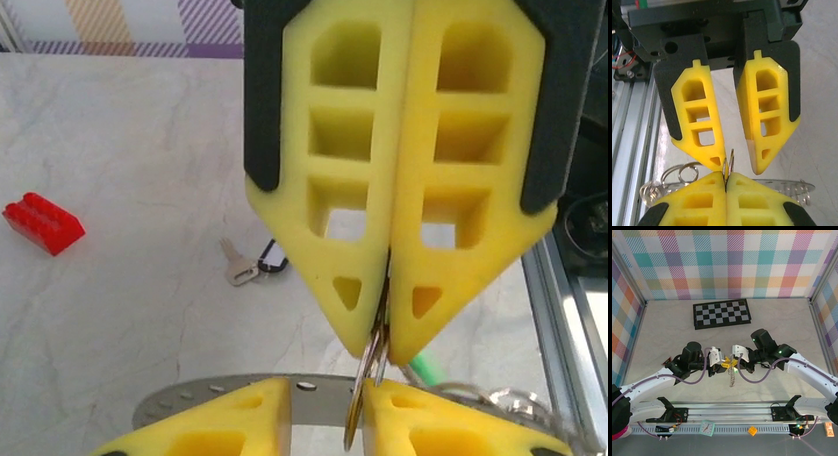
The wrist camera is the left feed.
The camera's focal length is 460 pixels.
Question: The small red block at pixel (45,224): how wide? Answer in centimeters.
Answer: 3.4

Question: I'm trying to tell which is farther from the camera, the pale marbled table at pixel (131,126) or the small red block at pixel (45,224).
Answer: pale marbled table

